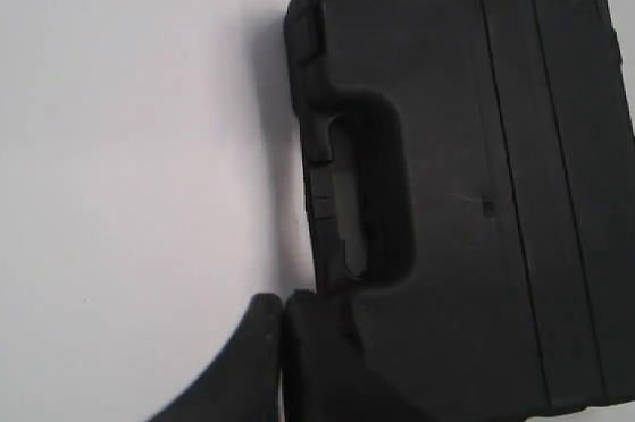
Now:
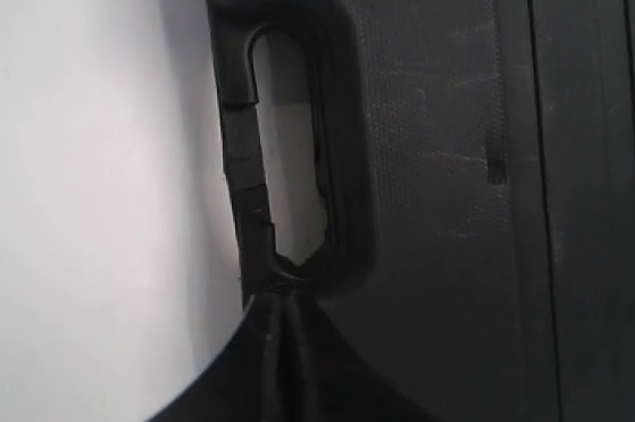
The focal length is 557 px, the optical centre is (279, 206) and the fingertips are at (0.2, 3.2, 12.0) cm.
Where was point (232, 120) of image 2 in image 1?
[315, 172]
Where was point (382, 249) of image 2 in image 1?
[419, 254]
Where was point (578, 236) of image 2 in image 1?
[542, 254]
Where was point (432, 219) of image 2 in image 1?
[450, 236]
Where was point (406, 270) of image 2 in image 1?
[435, 269]
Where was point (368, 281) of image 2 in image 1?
[409, 277]
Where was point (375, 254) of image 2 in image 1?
[415, 258]
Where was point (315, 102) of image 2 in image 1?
[360, 171]
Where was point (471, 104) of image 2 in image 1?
[470, 166]
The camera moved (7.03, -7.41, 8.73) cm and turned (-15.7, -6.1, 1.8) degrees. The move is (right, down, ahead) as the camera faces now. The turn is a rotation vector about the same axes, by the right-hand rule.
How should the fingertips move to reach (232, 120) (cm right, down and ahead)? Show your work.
In image 1: (315, 172)
Lens distortion: small
Corrected for the turn = (315, 172) rotated by (15.7, 6.1, -1.8) degrees = (376, 8)
Shift in x = 376 - 232 = 144 px
Pixels from centre = 376 - 279 = 97 px
Depth = (focal length * move right - pixels from centre * move ahead) / shift = (557 * 7.03 - 97 * 8.73) / 144 = (3915.71 - 846.81) / 144 = 3068.9 / 144 = 21.3 cm
Right of the camera = (x - centre x) * depth / focal length = (232 - 279) * 21.3 / 557 = -1.8 cm
Down from the camera = (y - centre y) * depth / focal length = (120 - 206) * 21.3 / 557 = -3.3 cm
From the fingertips = (right, down, depth) - fingertips = (-1.8, -3.3, 21.3) - (0.2, 3.2, 12.0) = (-2.0, -6.5, 9.3) cm
Would the fingertips close on that exact spot? no
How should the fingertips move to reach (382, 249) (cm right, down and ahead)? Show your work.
In image 1: (419, 254)
Lens distortion: small
Corrected for the turn = (419, 254) rotated by (15.7, 6.1, -1.8) degrees = (486, 93)
Shift in y = 93 - 249 = -156 px
Pixels from centre = 93 - 206 = -113 px
Depth = (focal length * move down - pixels from centre * move ahead) / shift = (557 * (-7.41) - (-113) * 8.73) / (-156) = (-4127.37 - (-986.49)) / (-156) = -3140.88 / (-156) = 20.1 cm
Right of the camera = (x - centre x) * depth / focal length = (382 - 279) * 20.1 / 557 = 3.7 cm
Down from the camera = (y - centre y) * depth / focal length = (249 - 206) * 20.1 / 557 = 1.6 cm
From the fingertips = (right, down, depth) - fingertips = (3.7, 1.6, 20.1) - (0.2, 3.2, 12.0) = (3.5, -1.6, 8.1) cm
Would the fingertips close on that exact spot? no
